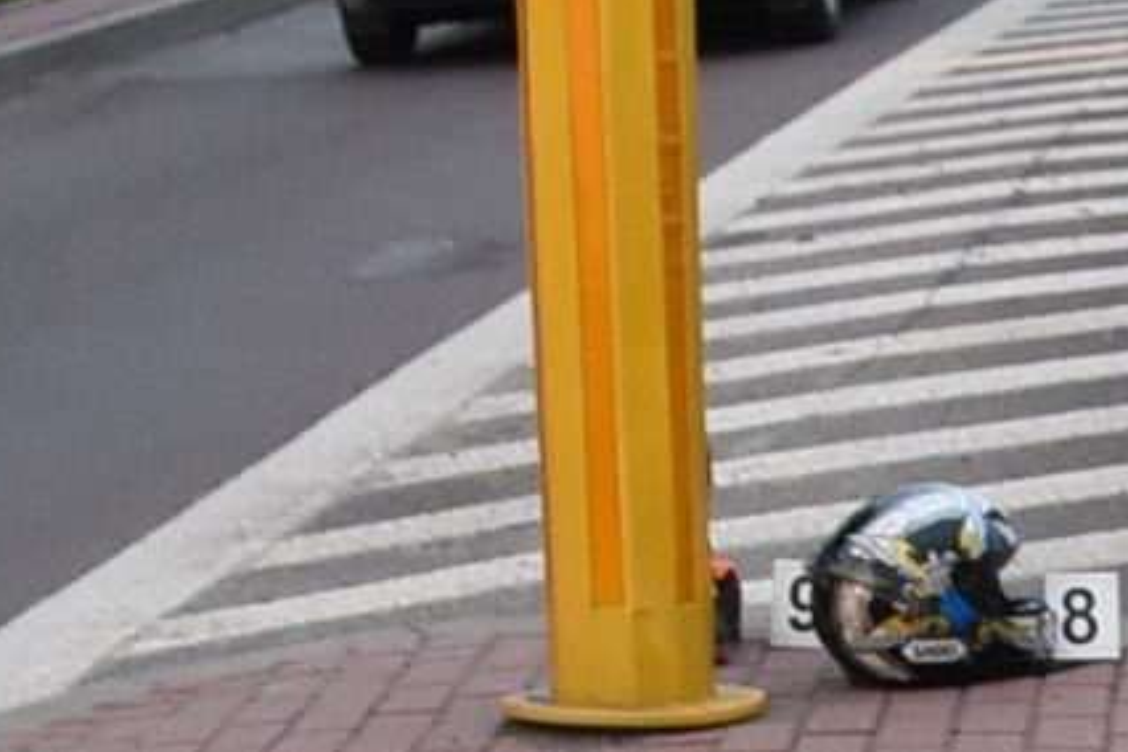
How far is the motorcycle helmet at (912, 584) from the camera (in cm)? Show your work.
Edge pixels: (807, 608), (1046, 610)
True size ≈ 33.8 cm
Size in the image = √((1046 - 807)² + (610 - 608)²) = 239 px
Focal length ≈ 4230 px
Depth = focal length · true size / size in the image = 4230 · 33.8 / 239 = 598.2 cm
